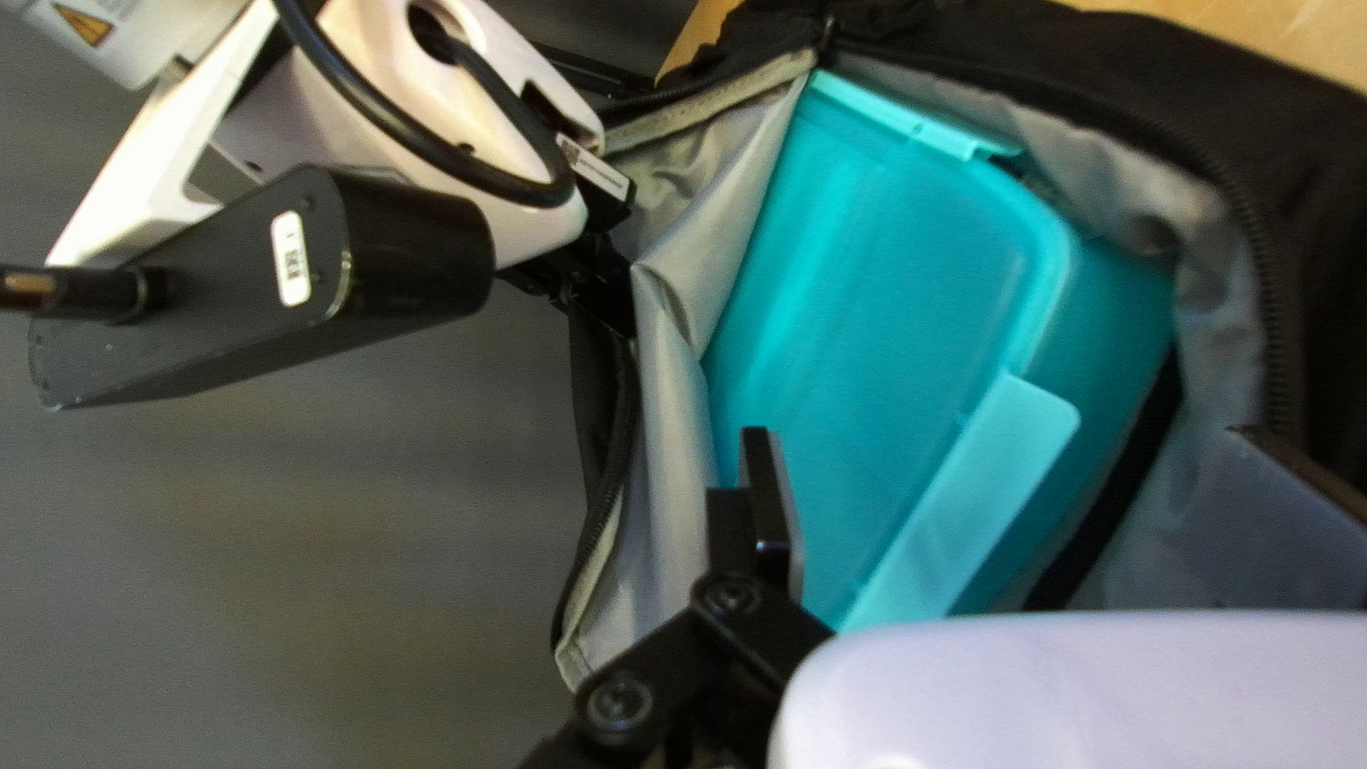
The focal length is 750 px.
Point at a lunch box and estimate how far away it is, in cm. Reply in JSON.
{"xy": [898, 300], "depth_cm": 24.1}
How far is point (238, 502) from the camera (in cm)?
58.9
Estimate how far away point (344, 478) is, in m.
0.62
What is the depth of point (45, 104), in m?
0.62
